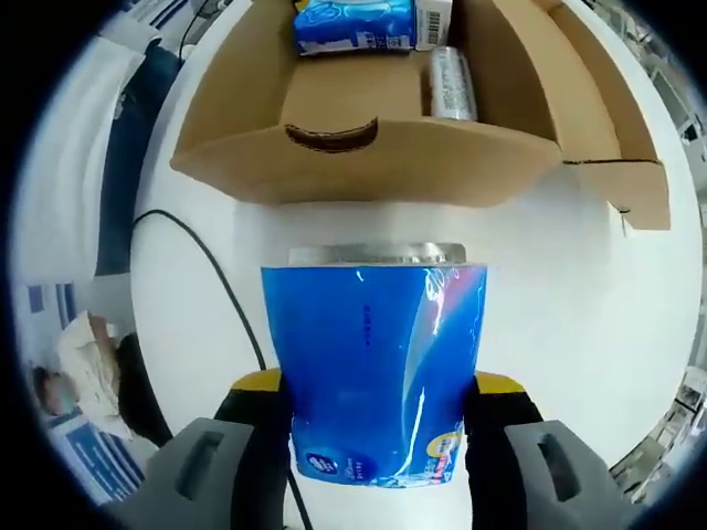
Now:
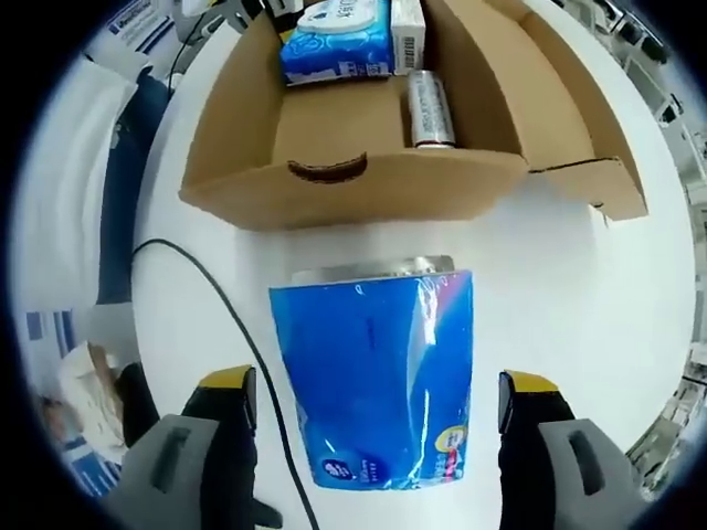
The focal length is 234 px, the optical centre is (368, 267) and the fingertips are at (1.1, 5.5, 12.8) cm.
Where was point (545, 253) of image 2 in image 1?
[563, 253]
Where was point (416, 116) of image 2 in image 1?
[436, 92]
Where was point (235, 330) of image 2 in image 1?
[230, 307]
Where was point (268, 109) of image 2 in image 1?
[278, 77]
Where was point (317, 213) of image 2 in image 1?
[319, 186]
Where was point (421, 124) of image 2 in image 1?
[442, 100]
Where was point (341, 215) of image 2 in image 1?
[346, 191]
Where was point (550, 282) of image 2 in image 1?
[564, 283]
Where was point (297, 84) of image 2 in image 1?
[311, 53]
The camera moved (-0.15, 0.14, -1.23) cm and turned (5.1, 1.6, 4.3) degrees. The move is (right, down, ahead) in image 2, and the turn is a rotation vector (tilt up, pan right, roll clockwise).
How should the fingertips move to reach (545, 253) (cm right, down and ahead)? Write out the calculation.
Match in image 1: (563, 253)
Lens distortion: too large to triangulate
Depth by eye: about 15.2 cm
Right of the camera: about 14.6 cm
Down from the camera: about -1.2 cm
Offset = (right, down, depth) - fingertips = (14.6, -1.2, 15.2) - (1.1, 5.5, 12.8) = (13.5, -6.7, 2.4) cm
Between the fingers? no
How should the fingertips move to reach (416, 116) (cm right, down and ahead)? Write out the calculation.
Match in image 1: (436, 92)
Lens distortion: too large to triangulate
Depth by eye: about 13.5 cm
Right of the camera: about 3.3 cm
Down from the camera: about -10.5 cm
Offset = (right, down, depth) - fingertips = (3.3, -10.5, 13.5) - (1.1, 5.5, 12.8) = (2.2, -16.0, 0.7) cm
Between the fingers? no
